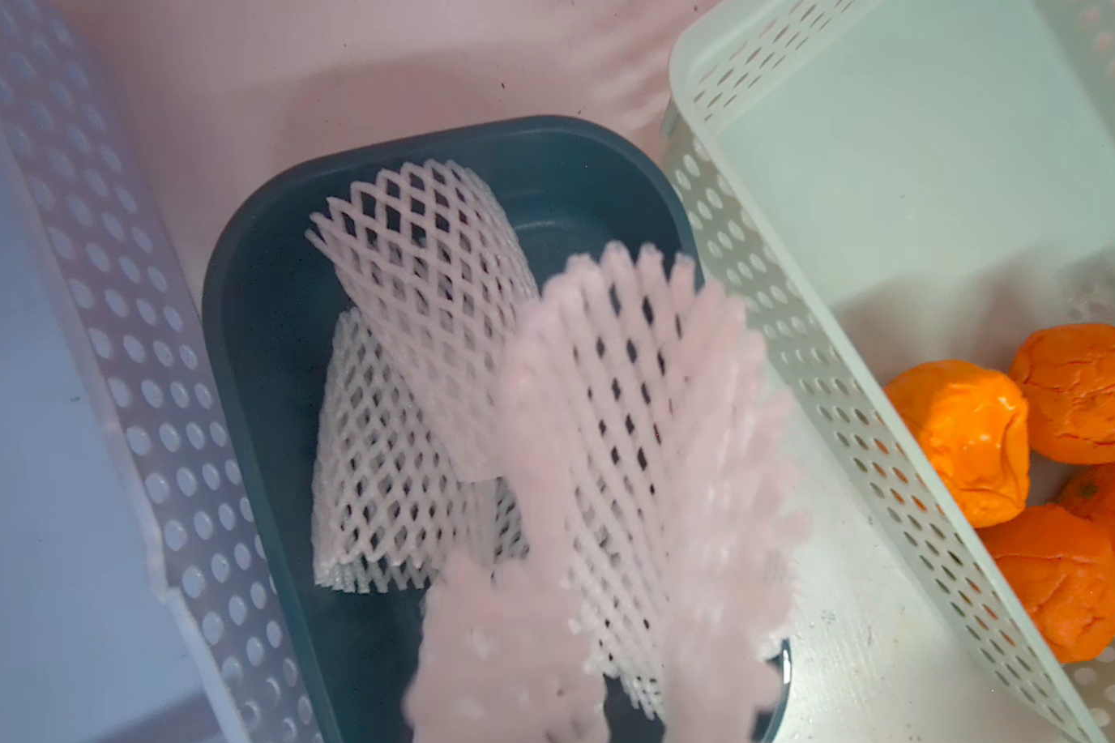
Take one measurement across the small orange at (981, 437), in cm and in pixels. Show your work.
Actual size ~ 7.4 cm
Endpoints: (932, 362), (1024, 503)
Size in pixels = sqrt((1024 - 932)**2 + (503 - 362)**2) = 168 px
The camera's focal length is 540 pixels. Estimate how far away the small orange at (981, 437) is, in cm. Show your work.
Depth = focal length * actual size / size in pixels = 540 * 7.4 / 168 = 23.8 cm
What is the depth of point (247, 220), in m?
0.17
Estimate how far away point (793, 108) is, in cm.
27.1
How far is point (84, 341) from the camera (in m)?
0.15
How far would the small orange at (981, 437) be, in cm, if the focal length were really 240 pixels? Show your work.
Depth = focal length * actual size / size in pixels = 240 * 7.4 / 168 = 10.6 cm
